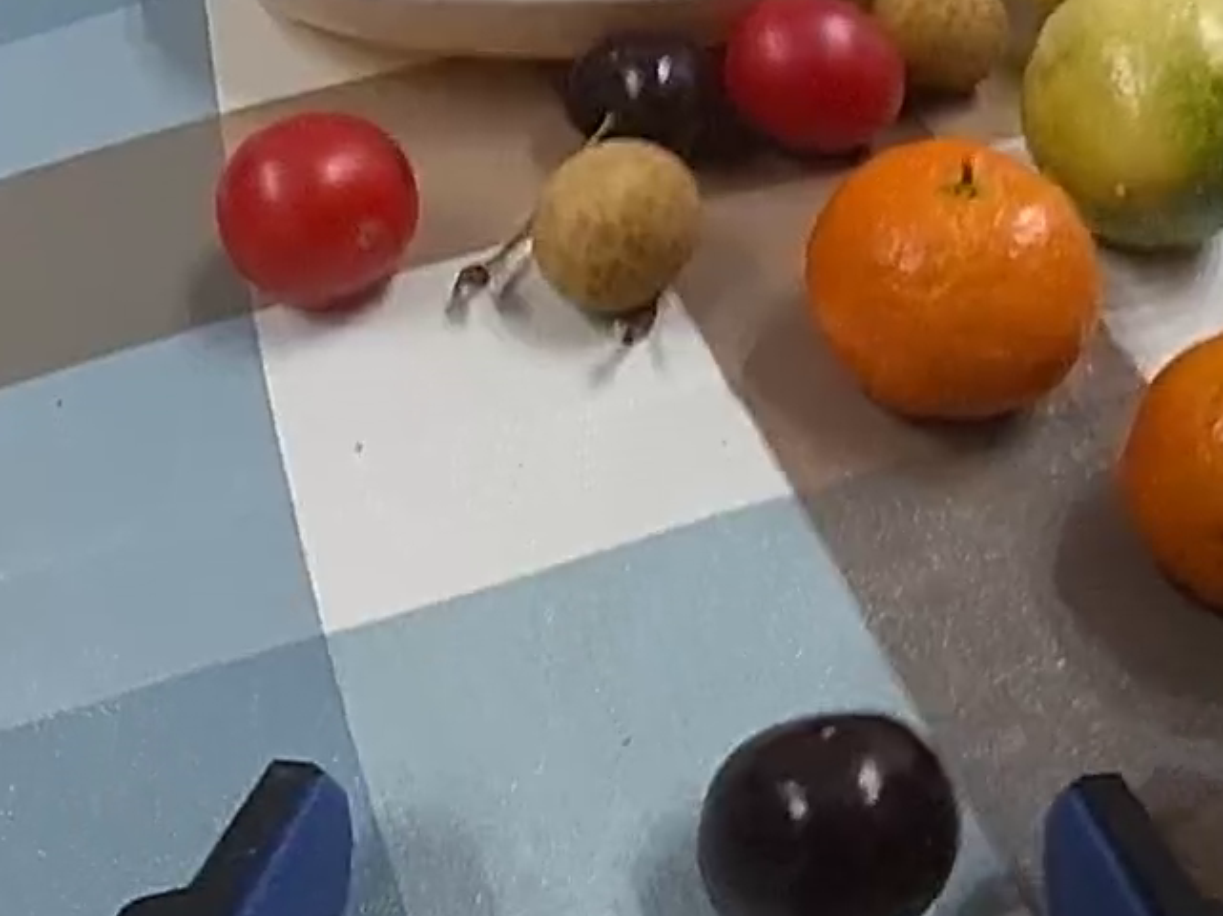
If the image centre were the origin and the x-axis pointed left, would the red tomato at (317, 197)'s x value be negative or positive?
positive
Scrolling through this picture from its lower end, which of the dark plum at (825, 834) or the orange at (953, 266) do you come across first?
the dark plum
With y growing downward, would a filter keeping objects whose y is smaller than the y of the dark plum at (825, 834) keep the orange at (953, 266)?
yes
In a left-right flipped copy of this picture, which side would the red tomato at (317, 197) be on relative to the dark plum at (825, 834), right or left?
right
